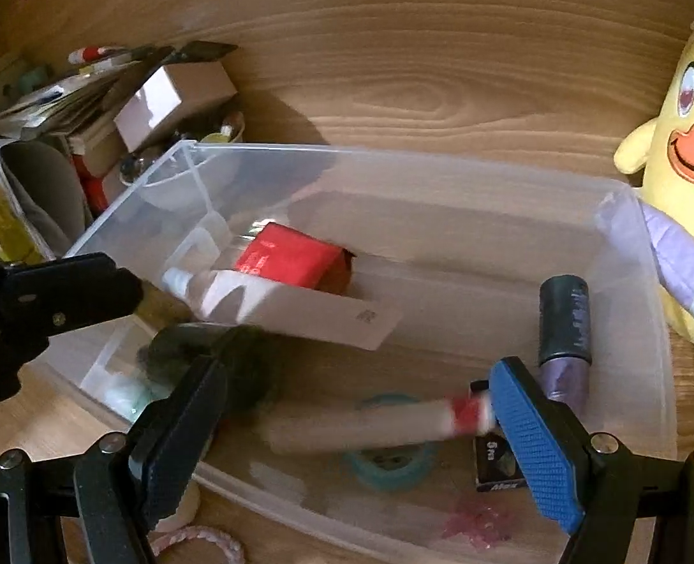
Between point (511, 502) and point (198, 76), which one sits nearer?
point (511, 502)

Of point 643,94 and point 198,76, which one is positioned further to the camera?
point 198,76

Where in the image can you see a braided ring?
(200, 552)

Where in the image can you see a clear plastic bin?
(643, 323)

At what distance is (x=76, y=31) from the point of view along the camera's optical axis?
27.4cm

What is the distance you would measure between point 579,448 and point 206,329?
5.69 inches

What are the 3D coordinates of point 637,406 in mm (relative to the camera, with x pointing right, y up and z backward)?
(94, -42, -98)

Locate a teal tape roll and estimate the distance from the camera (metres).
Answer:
(391, 466), 0.143 metres

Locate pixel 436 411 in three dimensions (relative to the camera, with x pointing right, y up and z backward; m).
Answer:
(0.034, -0.049, -0.141)

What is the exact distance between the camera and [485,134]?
258 millimetres

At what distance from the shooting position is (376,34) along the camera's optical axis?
8.99 inches

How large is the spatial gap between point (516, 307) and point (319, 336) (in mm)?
110

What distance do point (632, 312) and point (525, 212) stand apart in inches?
2.93

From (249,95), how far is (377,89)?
10.9cm

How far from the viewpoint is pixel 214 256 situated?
26.0cm

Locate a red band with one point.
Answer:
(467, 415)

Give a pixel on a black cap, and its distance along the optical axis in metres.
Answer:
[564, 342], 0.154 metres

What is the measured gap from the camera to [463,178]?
17.4 centimetres

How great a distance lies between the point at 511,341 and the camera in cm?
18.8

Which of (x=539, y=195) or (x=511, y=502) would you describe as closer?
(x=511, y=502)

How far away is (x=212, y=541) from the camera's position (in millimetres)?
141

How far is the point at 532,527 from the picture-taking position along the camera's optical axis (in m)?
0.12

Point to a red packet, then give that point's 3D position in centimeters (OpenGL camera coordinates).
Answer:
(293, 256), at (-2.9, 1.4, -20.7)
